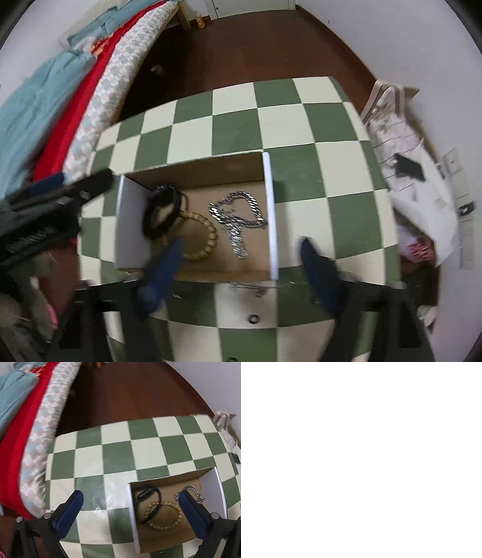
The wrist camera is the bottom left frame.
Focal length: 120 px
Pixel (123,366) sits 137cm from the camera.
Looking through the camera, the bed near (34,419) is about 35cm away.
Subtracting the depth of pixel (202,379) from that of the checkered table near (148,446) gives -46cm.
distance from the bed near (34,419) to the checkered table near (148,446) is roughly 44cm
